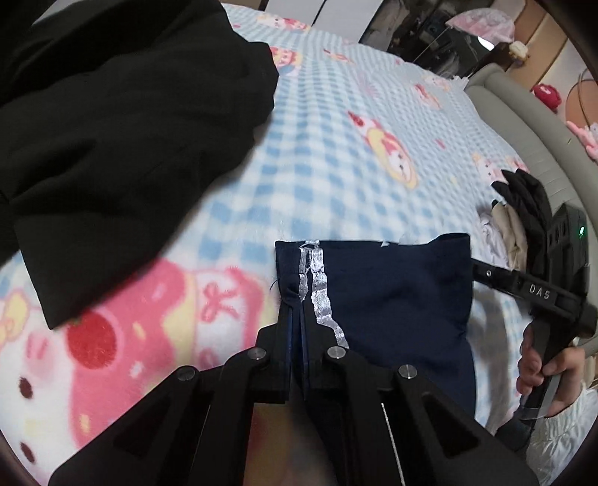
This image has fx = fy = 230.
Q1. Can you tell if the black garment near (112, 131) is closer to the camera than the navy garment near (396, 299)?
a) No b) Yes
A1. b)

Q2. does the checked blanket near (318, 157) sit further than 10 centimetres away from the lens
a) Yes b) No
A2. a)

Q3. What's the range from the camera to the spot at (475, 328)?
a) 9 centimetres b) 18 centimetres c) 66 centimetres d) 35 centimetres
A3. b)

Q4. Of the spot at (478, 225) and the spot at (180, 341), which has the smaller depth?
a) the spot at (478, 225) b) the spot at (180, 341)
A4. b)

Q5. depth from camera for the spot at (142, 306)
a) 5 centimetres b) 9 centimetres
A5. b)

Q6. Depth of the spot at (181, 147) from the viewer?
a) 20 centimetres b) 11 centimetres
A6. b)

